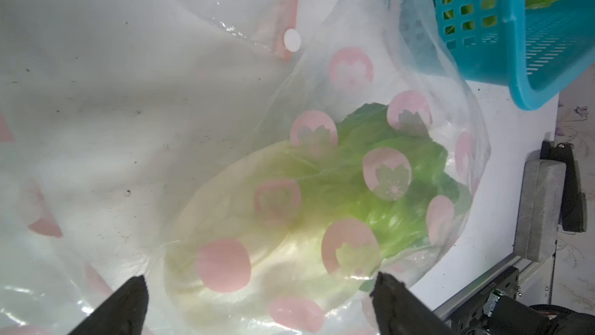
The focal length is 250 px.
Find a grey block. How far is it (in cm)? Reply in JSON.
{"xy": [538, 208], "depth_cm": 42.8}
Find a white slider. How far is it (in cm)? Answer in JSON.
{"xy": [292, 40], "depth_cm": 19.0}
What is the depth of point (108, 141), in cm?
14.8
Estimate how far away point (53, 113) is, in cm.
13.5
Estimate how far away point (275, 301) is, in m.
0.114
